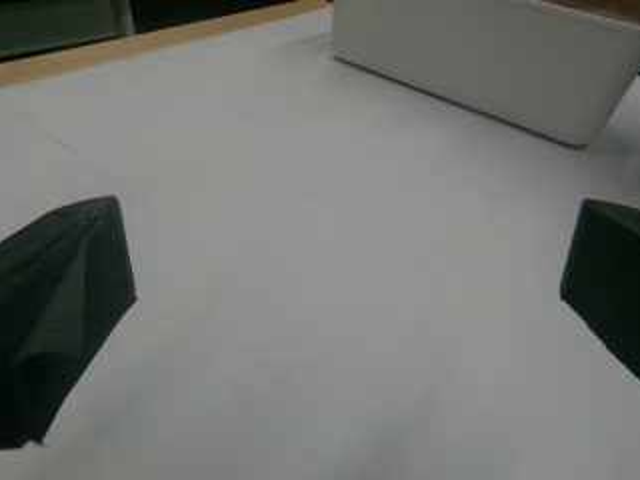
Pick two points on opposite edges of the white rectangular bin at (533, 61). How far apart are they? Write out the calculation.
True span ≈ 25.6 cm
Edges: (334, 26), (627, 88)
Apparent span = sqrt((627 - 334)^2 + (88 - 26)^2) = 299 px
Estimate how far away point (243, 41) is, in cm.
46.2
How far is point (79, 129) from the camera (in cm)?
29.9
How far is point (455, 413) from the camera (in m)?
0.171
